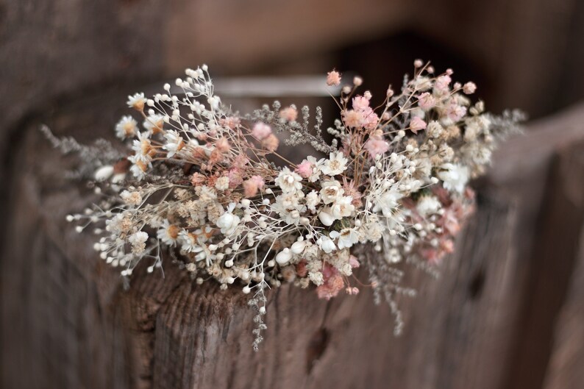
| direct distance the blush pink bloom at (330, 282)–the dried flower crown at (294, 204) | 40 millimeters |
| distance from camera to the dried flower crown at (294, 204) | 329 millimeters |
